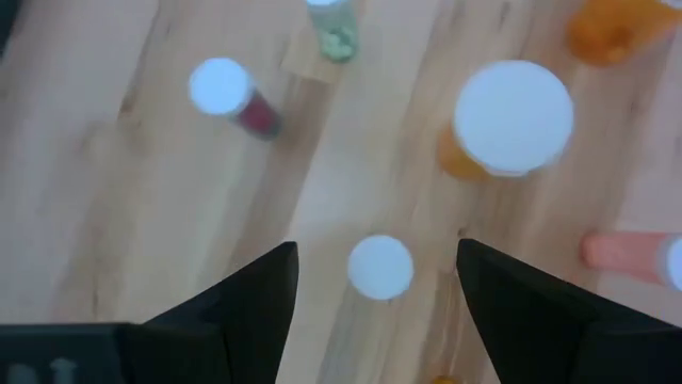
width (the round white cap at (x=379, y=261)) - 26 millimetres
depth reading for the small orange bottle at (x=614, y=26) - 174 millimetres
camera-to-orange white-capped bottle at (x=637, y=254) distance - 150 millimetres
